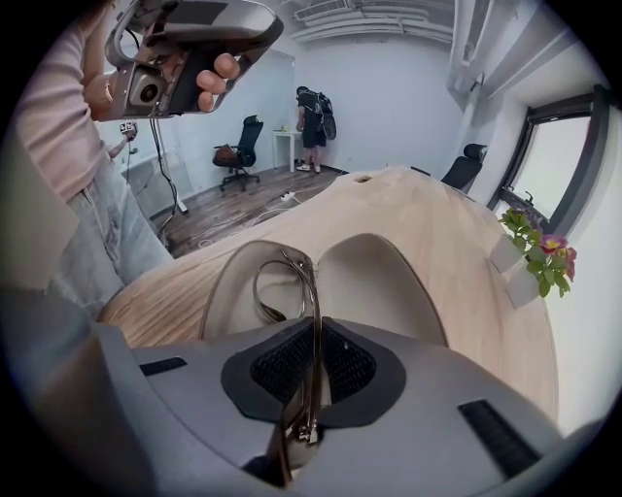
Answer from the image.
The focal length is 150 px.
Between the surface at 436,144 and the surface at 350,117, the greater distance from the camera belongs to the surface at 350,117.
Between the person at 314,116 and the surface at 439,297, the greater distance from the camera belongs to the person at 314,116.
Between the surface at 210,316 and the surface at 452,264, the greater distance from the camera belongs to the surface at 452,264.
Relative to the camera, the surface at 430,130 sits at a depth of 1.49 m.
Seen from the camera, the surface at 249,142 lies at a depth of 1.88 m.
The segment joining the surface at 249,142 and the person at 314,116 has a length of 1.21 m.
